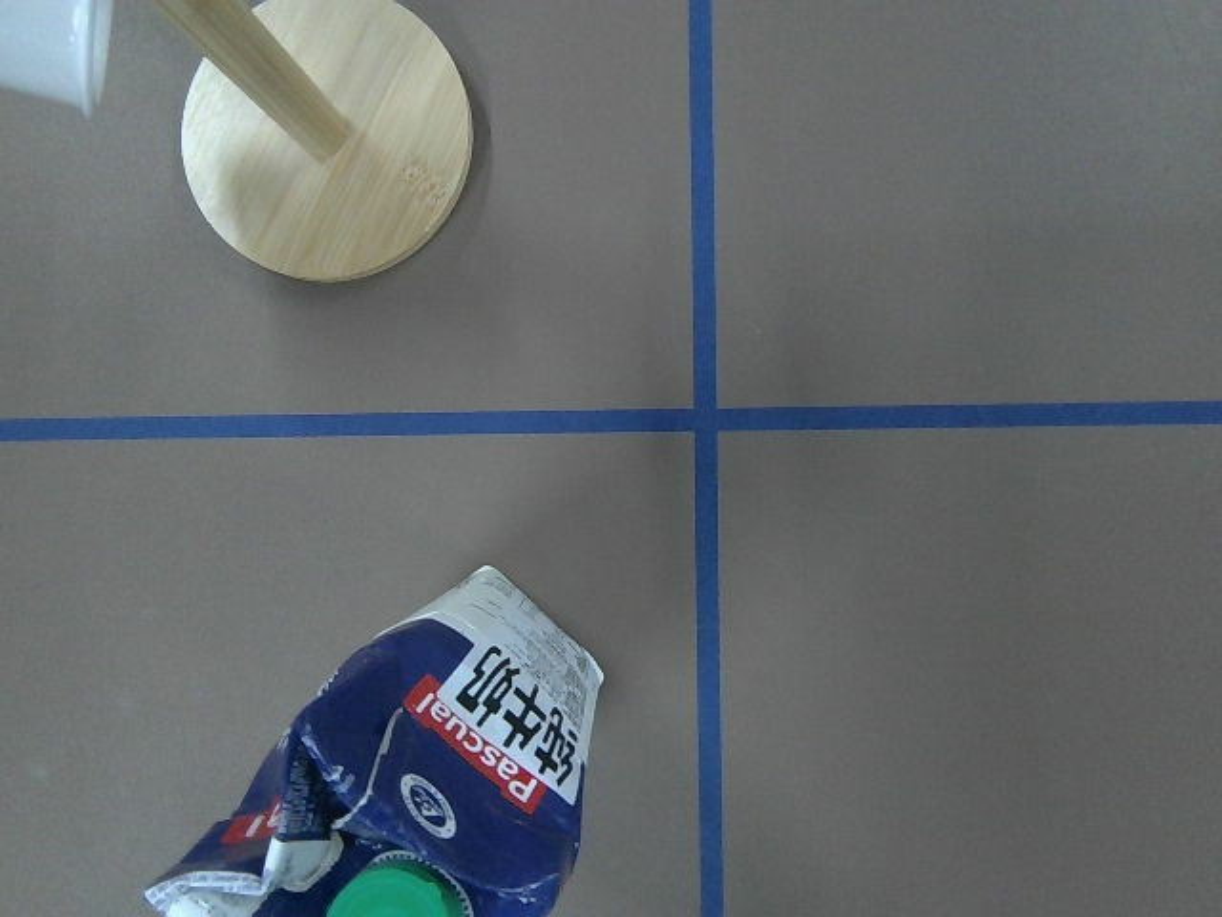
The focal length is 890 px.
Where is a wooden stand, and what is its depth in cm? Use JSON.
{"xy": [329, 109], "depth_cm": 36.0}
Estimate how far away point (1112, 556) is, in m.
0.379
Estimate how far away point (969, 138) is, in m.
0.381
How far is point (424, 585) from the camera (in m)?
0.392
